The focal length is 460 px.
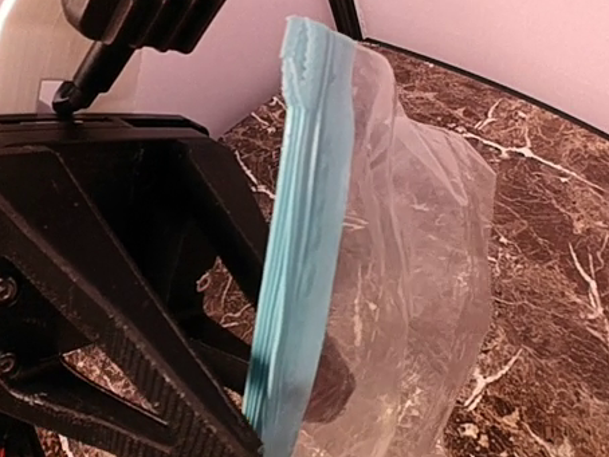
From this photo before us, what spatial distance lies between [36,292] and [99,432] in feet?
0.109

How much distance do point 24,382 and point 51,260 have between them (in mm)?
40

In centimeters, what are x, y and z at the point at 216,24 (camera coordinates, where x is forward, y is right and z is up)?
(60.0, -11.9, 29.0)

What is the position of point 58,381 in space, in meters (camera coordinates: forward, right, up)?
(0.091, -0.056, -0.035)

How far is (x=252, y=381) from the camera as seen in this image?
0.287ft

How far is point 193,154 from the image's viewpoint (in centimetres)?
11.9

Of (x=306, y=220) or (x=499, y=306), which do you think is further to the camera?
(x=499, y=306)

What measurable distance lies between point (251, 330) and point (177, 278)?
31.6cm

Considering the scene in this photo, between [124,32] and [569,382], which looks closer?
[124,32]

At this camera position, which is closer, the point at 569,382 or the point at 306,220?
the point at 306,220

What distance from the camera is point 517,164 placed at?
475 mm

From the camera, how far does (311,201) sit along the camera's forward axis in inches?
3.36

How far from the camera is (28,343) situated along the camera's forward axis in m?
0.090

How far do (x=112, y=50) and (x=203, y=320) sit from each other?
8.3cm

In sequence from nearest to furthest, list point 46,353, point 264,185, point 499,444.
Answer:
point 46,353 < point 499,444 < point 264,185

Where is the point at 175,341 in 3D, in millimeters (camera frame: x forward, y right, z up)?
(75, -22, -19)

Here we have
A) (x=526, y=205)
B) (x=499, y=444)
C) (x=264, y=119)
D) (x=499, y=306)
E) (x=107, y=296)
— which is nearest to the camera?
(x=107, y=296)

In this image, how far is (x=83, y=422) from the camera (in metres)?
0.081

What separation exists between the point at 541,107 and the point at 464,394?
386mm

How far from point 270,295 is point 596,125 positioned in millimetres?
580

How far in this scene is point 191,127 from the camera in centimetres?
14.7

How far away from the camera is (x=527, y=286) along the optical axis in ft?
1.270

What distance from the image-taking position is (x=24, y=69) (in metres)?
0.095
